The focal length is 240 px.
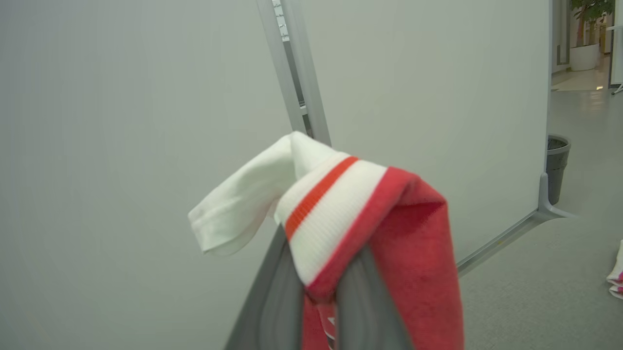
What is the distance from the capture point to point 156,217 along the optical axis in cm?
43.7

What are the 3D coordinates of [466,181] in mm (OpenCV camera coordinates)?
(447, 40, 676)

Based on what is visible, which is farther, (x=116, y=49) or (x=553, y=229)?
(x=553, y=229)

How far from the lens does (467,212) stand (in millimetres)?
716

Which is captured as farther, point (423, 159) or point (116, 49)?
point (423, 159)

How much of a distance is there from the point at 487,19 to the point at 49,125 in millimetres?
928

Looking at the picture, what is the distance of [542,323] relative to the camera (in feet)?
1.160

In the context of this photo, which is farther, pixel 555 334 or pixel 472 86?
pixel 472 86

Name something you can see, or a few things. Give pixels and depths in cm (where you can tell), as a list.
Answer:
- garment (370,218)
- pale wall (121,146): 38.9 cm

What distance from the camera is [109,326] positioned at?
0.466 m

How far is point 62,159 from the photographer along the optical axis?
35.4 cm

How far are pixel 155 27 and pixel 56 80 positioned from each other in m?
0.164

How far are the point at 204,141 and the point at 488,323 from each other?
1.904 feet

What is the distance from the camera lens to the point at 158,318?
49.9 cm

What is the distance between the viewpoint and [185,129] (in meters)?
0.411

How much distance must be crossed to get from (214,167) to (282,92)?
19.0 centimetres

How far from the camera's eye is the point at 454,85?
1.912 feet

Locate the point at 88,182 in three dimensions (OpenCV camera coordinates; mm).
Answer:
(-376, 25, 382)
